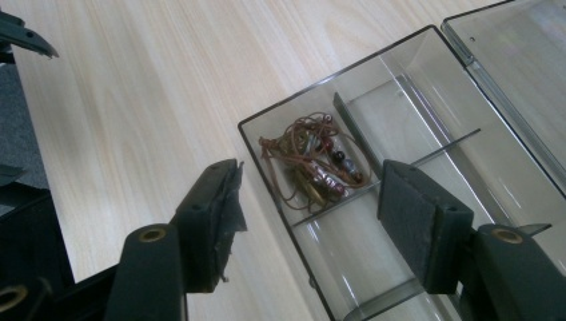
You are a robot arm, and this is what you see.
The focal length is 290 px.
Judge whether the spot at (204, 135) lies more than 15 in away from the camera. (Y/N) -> N
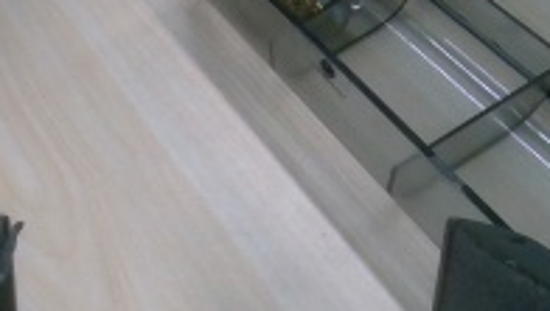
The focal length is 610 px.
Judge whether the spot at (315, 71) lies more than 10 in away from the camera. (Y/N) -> N
